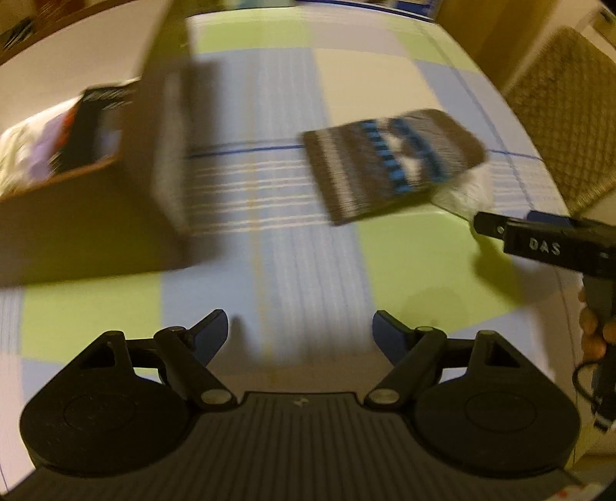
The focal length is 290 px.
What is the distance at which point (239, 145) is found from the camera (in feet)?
0.747

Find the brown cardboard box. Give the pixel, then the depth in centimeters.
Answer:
(96, 220), 10.4 centimeters

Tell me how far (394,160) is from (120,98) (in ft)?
0.703

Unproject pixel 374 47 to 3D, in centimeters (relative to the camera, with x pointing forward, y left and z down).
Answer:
(31.7, -10.1, -27.1)

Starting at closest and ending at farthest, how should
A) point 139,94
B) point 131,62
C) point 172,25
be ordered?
point 139,94 → point 172,25 → point 131,62

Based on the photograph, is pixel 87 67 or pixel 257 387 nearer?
pixel 257 387

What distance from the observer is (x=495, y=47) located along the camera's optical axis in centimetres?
52.8

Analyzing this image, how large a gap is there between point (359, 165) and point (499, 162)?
0.195m

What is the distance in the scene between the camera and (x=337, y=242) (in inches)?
7.91

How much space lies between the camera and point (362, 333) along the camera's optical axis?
0.177 meters

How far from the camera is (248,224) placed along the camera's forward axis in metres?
0.201

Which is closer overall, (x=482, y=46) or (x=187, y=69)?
(x=187, y=69)

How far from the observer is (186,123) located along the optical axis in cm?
19.9

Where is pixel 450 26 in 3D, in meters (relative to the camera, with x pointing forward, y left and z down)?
(0.483, -0.371, -0.542)

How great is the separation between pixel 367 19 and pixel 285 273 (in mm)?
443

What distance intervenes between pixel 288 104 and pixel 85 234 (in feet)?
0.699

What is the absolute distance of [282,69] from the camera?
27.4cm

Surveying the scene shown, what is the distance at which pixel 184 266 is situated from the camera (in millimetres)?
180
